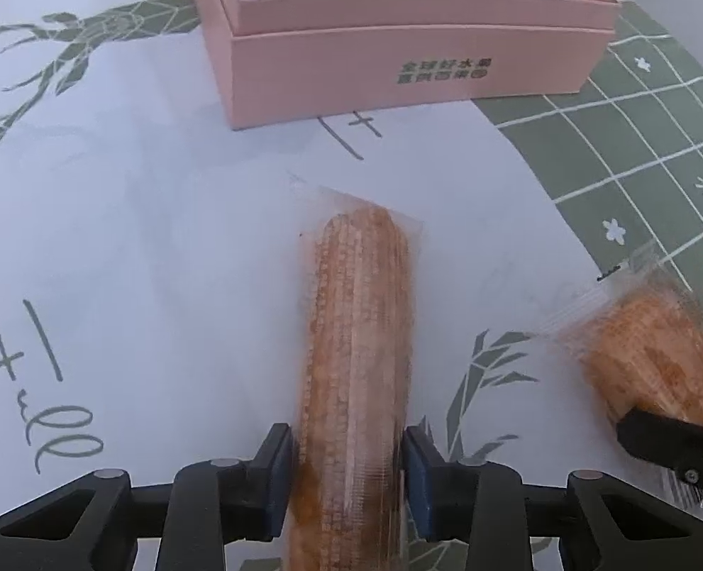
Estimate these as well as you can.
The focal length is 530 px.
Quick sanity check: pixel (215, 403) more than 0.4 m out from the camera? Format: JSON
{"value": false}

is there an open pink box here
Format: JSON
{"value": true}

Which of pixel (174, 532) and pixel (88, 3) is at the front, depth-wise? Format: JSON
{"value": "pixel (174, 532)"}

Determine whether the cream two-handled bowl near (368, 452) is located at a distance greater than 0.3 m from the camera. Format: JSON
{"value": null}

